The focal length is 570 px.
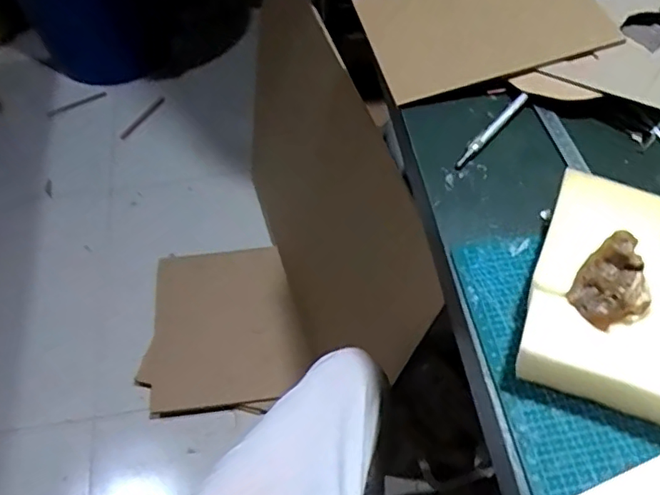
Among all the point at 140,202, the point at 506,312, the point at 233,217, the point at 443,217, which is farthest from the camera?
the point at 233,217

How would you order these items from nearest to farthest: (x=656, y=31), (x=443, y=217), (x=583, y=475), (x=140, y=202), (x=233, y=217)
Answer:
(x=583, y=475), (x=443, y=217), (x=656, y=31), (x=140, y=202), (x=233, y=217)

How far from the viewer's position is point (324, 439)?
0.571 meters

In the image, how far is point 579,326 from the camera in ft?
1.185

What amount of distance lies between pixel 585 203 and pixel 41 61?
46.46 inches

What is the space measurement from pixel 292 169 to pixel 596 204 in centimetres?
85.7

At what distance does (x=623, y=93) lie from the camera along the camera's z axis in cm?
50.7

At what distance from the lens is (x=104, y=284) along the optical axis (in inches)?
63.88

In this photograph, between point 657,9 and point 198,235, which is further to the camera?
point 198,235

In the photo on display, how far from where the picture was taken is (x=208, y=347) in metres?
1.126

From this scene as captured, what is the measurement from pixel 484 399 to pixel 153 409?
85.7 cm

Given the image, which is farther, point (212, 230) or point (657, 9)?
point (212, 230)

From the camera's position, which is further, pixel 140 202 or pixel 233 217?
pixel 233 217

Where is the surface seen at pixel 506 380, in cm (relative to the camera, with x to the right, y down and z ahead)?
(11.8, 8.9, 38.3)

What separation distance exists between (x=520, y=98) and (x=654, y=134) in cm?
12.0

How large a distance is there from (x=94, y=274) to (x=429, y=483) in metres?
1.054

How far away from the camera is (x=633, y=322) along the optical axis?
36.2 centimetres

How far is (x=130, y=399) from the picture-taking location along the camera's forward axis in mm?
1101

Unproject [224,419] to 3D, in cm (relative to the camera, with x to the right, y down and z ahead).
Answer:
(-20.2, 32.7, 109.5)

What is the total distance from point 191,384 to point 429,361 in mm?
456

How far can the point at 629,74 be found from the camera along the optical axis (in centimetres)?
50.8

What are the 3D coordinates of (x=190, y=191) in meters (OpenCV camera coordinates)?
(-0.353, -0.142, 1.455)

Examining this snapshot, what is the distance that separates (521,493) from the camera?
1.134ft
